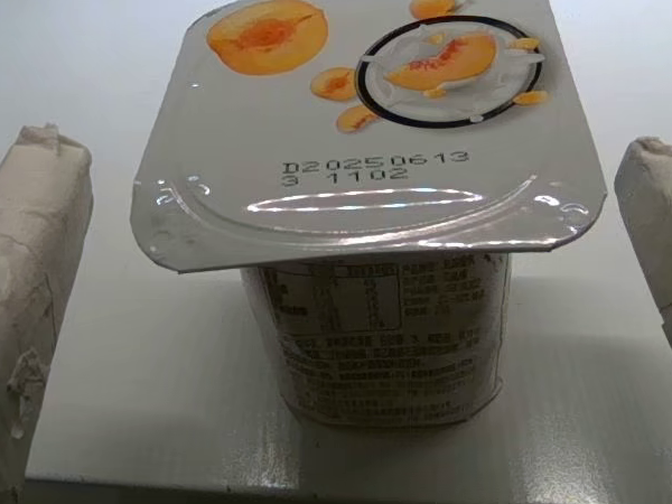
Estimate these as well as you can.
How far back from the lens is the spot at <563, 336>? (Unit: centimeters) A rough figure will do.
15 centimeters
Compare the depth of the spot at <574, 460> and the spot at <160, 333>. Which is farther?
the spot at <160, 333>
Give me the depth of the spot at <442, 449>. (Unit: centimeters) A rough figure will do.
14 centimeters
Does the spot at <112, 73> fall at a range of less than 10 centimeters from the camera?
no
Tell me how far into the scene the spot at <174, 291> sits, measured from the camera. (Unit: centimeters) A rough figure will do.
17 centimeters
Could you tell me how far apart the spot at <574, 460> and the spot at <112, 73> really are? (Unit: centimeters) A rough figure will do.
19 centimeters
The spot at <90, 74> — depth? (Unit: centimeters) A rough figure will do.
25 centimeters
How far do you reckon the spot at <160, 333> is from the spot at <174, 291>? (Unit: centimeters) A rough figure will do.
1 centimeter
